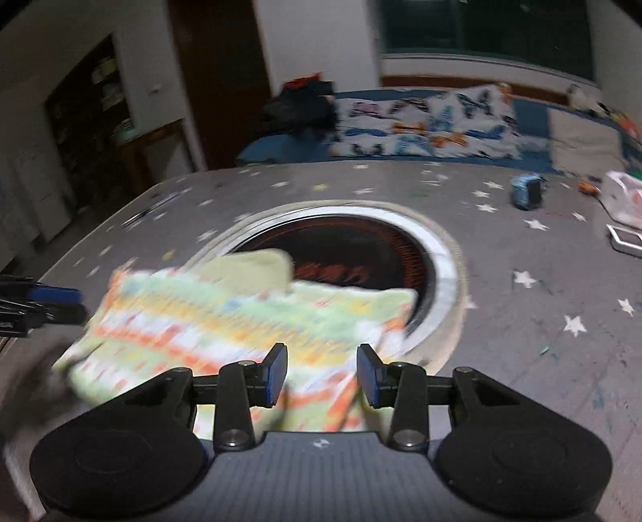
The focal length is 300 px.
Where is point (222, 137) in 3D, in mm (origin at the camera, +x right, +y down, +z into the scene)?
(-870, -1245, 2327)

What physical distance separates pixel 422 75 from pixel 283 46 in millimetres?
1029

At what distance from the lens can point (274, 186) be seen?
501 mm

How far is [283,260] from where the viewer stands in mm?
295

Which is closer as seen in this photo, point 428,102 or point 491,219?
point 491,219

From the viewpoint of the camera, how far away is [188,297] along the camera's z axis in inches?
10.15

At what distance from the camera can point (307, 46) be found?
1629 mm

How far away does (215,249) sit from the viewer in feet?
1.19

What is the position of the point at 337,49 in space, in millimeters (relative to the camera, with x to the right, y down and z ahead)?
(112, -1559, 1603)

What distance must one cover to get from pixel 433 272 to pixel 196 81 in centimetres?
272.8

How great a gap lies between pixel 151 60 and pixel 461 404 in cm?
321.9

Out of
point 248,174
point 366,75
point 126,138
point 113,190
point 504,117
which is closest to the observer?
point 248,174

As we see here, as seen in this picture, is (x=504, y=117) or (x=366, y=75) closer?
(x=504, y=117)

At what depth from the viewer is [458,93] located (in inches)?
54.86

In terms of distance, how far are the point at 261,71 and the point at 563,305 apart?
7.930 feet

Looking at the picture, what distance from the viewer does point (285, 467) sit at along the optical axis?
48 millimetres

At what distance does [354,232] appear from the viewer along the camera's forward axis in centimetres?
34.6

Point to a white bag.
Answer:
[622, 197]
